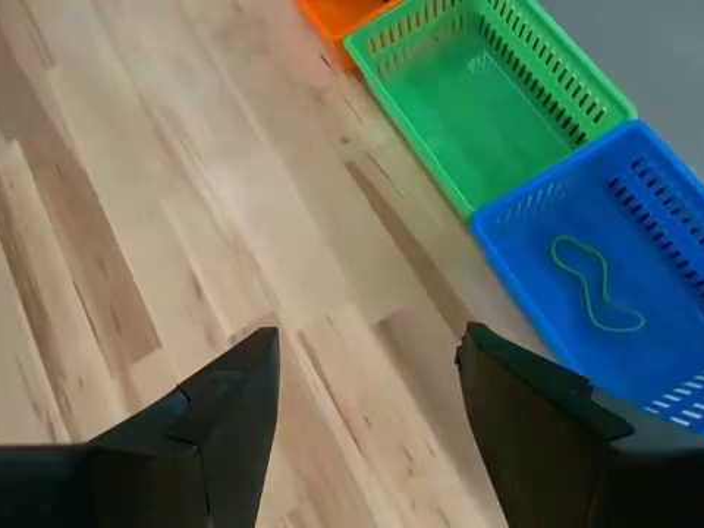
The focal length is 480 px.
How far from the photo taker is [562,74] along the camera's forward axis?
0.308m

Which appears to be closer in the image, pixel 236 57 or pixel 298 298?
pixel 298 298

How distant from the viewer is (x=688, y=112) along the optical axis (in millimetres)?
333

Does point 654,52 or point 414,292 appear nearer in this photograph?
point 414,292

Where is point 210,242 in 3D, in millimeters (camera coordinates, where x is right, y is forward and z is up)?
(-104, 348, 16)

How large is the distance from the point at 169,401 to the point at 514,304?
277 millimetres

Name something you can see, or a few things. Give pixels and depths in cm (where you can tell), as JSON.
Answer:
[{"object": "blue basket", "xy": [629, 279], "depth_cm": 30.4}, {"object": "tan band", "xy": [597, 286]}]

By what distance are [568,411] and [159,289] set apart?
1.064ft

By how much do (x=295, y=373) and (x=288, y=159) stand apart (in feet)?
0.516

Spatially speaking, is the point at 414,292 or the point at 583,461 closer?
the point at 583,461

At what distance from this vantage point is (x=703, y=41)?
0.347 m

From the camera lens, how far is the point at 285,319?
0.328 m

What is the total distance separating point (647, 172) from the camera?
28.3cm

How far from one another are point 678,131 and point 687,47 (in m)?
0.068

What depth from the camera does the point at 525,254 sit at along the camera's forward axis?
316 millimetres

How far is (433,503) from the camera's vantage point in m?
0.289

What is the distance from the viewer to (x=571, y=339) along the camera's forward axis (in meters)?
0.300

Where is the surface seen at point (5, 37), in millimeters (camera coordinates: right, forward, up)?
(-319, 423, 209)
